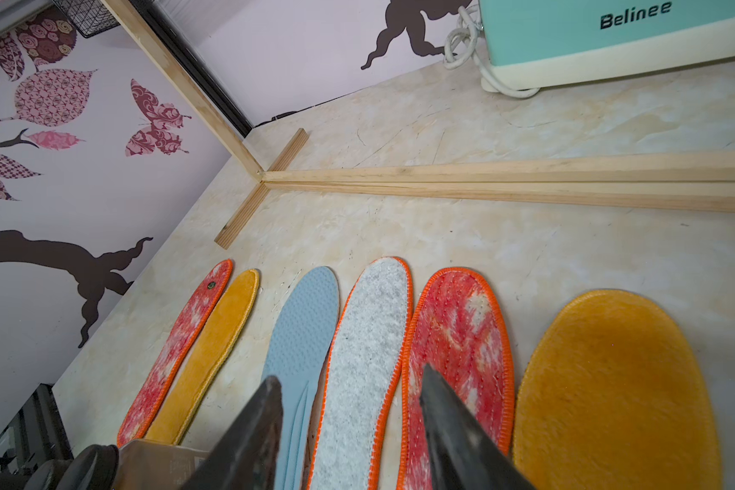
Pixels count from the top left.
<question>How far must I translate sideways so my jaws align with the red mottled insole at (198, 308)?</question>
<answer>left: 22.8 centimetres</answer>
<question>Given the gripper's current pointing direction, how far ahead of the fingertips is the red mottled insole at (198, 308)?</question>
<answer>26.3 centimetres</answer>
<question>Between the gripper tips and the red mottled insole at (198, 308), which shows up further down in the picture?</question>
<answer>the gripper tips</answer>
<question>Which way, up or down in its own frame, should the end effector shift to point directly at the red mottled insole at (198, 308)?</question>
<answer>down</answer>
